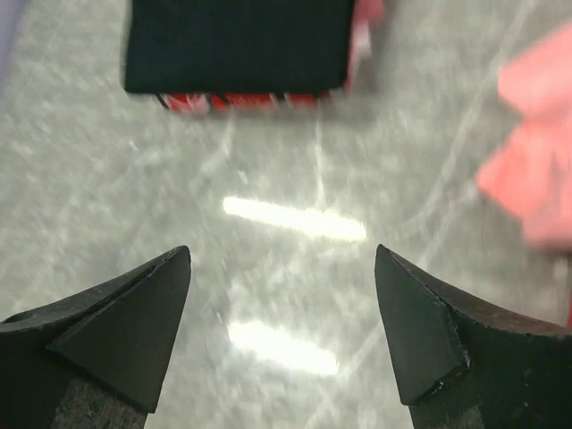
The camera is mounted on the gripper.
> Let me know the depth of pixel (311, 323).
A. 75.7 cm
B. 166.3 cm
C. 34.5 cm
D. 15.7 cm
C.
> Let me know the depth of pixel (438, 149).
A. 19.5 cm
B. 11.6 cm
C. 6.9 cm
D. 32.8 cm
D.
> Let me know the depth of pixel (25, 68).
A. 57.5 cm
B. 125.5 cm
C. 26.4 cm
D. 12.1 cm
A.
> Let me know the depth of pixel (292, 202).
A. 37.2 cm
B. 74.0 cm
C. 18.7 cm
A.
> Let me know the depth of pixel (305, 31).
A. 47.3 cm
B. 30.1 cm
B.
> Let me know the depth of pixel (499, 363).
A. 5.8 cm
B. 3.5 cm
A.
